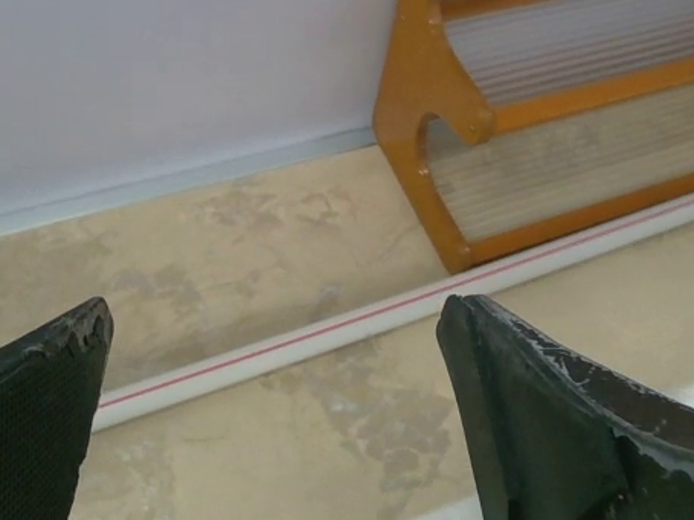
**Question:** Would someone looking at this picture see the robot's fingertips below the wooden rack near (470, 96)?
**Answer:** Yes

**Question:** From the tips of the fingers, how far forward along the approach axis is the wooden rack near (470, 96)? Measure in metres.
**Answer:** Around 0.298 m

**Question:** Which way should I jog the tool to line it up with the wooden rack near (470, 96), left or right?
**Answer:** Right

